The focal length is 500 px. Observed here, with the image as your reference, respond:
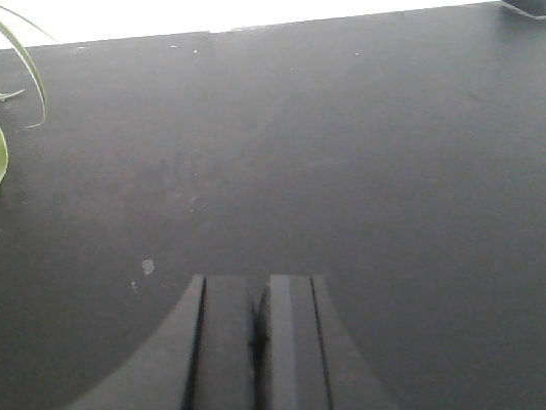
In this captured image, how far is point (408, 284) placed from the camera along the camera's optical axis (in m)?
0.309

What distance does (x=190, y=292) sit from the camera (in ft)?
0.361

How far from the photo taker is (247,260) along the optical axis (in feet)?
1.109

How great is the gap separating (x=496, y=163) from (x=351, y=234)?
149mm

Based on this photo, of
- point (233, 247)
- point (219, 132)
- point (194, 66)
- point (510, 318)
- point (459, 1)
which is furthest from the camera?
point (459, 1)

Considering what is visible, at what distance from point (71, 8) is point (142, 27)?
10.2 cm

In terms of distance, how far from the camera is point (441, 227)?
0.352 meters

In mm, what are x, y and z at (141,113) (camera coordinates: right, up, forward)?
(-144, 101, 549)

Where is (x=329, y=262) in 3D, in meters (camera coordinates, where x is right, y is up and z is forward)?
(0.036, -0.037, 0.329)

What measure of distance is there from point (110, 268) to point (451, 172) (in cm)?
26.8

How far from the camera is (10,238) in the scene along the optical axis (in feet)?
1.234

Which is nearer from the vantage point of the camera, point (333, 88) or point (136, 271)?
point (136, 271)

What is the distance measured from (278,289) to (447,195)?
0.305 m

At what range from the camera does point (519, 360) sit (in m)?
0.261

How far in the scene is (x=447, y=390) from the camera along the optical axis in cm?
24.9

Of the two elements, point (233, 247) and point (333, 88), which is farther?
point (333, 88)

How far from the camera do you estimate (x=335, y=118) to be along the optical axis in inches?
19.74

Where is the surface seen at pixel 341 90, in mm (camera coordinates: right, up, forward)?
(76, 126, 556)

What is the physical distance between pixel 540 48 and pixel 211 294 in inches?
25.38

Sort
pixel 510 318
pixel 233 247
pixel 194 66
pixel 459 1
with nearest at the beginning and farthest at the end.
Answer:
pixel 510 318, pixel 233 247, pixel 194 66, pixel 459 1

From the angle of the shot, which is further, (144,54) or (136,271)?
(144,54)

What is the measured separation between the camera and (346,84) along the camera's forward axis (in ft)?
1.874

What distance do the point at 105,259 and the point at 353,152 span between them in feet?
0.742
